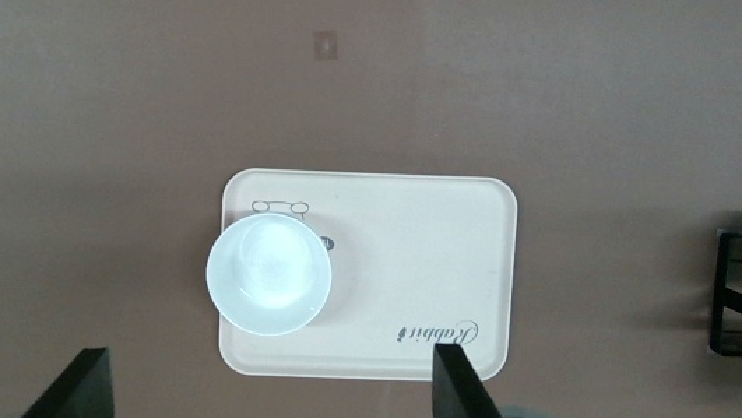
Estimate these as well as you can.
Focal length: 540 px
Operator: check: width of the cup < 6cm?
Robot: No.
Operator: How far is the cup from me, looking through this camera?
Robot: 55.5cm.
